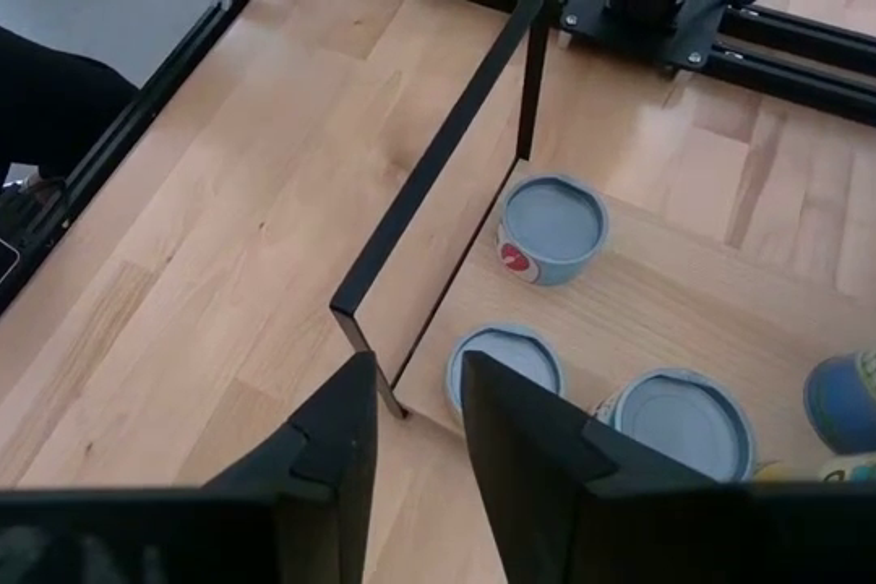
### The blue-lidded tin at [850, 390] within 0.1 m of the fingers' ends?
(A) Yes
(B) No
B

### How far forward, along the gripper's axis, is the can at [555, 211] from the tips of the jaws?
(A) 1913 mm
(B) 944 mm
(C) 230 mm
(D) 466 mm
C

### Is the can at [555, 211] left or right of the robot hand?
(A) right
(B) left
A

